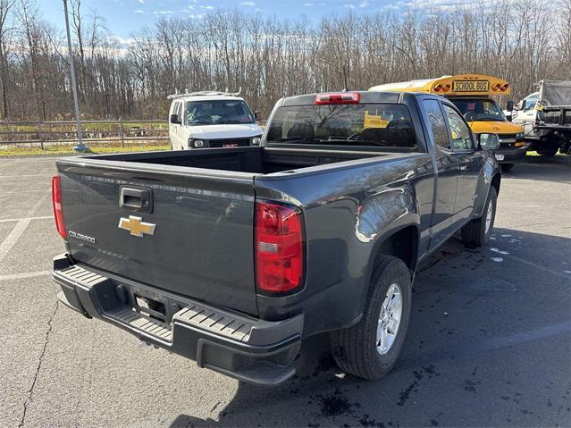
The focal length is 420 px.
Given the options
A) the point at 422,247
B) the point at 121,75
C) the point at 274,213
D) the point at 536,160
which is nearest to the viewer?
the point at 274,213

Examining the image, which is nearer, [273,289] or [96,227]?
[273,289]

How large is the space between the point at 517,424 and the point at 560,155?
16576 millimetres

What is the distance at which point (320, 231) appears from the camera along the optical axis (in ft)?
6.86

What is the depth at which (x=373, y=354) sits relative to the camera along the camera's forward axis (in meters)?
2.65

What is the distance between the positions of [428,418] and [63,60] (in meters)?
47.8

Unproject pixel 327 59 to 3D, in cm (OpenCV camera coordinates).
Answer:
(387, -1425, 3843)

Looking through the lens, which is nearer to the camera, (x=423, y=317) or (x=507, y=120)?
(x=423, y=317)

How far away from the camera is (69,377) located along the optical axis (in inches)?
113

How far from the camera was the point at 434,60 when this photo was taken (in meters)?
36.9

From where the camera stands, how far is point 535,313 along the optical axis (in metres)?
3.80

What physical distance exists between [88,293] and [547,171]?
13.6 metres

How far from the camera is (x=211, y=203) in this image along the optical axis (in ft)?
6.79

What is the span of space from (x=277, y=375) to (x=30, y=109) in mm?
39816

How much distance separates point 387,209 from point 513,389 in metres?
1.46

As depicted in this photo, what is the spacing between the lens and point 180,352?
2165mm

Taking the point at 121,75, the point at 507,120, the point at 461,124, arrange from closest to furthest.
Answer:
1. the point at 461,124
2. the point at 507,120
3. the point at 121,75

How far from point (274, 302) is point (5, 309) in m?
3.16

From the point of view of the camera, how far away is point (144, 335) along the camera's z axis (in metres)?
2.33

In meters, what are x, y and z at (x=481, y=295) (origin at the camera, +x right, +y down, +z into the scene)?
(1.95, 0.81, 4.16)

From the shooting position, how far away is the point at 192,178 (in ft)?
6.87

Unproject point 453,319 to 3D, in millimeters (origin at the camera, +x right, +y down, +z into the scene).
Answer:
(1483, 931, 3680)

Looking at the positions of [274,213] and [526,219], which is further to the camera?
[526,219]
